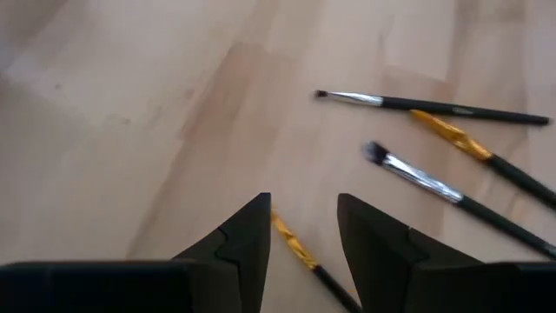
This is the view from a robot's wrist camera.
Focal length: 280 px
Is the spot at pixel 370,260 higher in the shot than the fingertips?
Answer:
no
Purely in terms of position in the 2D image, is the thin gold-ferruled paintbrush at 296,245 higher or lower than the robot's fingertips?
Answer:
lower
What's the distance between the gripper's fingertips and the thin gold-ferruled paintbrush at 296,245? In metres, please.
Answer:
0.030
